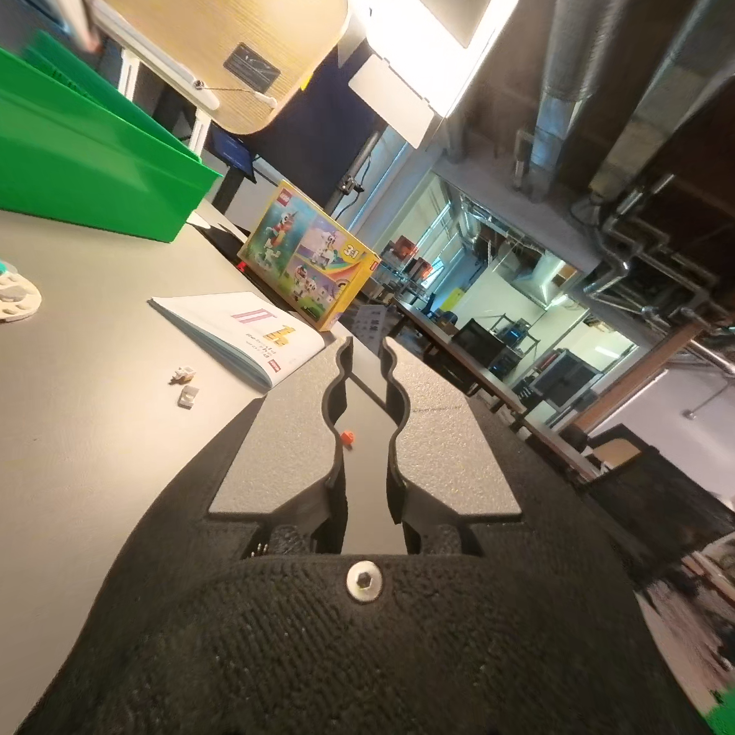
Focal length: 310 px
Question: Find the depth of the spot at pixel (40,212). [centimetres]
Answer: 25.2 centimetres

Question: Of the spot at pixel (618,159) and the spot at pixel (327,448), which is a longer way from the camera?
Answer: The spot at pixel (618,159)

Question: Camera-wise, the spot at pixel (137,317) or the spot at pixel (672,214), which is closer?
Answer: The spot at pixel (137,317)

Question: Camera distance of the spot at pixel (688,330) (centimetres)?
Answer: 382.3 centimetres

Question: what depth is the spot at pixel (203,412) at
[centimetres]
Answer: 20.1 centimetres

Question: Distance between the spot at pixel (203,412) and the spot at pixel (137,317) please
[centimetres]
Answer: 10.0 centimetres

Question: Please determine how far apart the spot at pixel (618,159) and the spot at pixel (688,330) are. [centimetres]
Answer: 246.6 centimetres

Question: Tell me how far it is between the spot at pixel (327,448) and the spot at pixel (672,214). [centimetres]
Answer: 498.5 centimetres

